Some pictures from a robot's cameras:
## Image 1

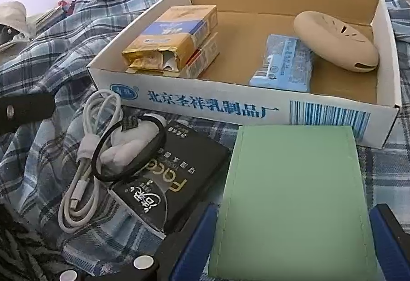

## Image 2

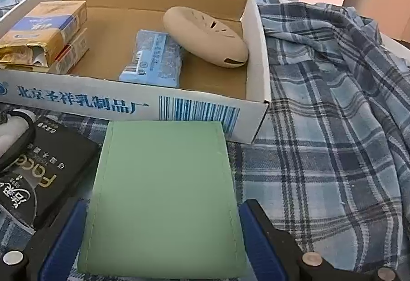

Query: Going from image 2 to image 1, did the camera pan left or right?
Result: left
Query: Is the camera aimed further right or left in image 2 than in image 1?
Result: right
